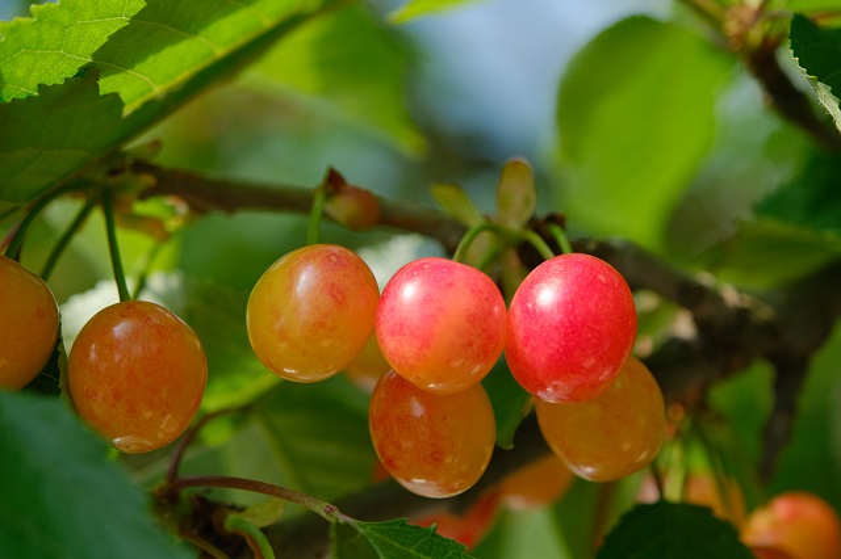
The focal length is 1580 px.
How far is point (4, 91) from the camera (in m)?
0.227
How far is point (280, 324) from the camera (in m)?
0.224
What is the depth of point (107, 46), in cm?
23.5
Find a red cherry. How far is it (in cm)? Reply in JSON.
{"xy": [570, 328], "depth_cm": 21.6}
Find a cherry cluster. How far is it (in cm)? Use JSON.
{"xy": [460, 351], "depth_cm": 21.6}
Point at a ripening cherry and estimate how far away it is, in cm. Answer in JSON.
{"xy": [137, 375], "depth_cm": 21.8}
